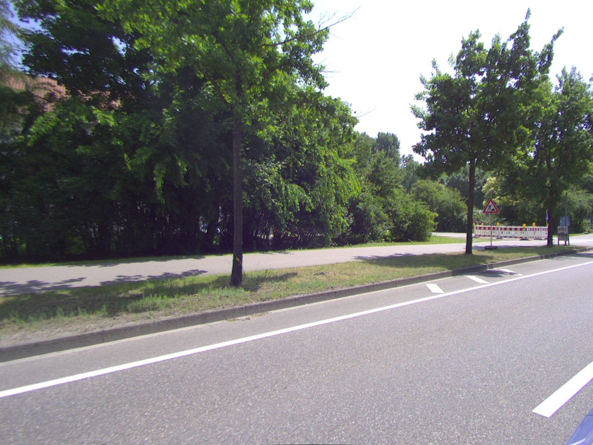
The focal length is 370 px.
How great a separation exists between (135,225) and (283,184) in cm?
605

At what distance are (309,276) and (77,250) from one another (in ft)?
44.2

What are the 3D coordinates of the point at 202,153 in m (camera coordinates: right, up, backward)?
(-3.28, 2.34, -13.09)

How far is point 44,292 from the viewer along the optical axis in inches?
258

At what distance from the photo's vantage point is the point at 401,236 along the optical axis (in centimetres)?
2517

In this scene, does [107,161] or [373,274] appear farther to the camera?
[107,161]

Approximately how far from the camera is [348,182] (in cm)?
1932

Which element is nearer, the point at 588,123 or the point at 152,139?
the point at 152,139

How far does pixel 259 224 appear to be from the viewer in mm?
18030

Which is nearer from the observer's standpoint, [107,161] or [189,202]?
[107,161]

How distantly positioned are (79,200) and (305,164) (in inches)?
377

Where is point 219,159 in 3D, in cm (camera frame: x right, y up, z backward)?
(-269, 215, -1310)

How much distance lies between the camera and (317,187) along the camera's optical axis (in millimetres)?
17018

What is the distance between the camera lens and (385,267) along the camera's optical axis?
1013cm

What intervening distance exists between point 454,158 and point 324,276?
23.8 feet

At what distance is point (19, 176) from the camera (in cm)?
1258

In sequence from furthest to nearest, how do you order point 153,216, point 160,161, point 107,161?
point 153,216, point 107,161, point 160,161

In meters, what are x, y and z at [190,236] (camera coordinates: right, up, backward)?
(-5.05, -0.62, -17.95)

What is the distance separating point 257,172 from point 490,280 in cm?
843

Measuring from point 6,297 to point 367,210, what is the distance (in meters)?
18.6

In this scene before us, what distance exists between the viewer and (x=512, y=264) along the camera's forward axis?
1215 centimetres

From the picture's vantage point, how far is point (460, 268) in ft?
33.6

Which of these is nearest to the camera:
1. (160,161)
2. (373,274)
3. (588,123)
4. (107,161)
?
(373,274)
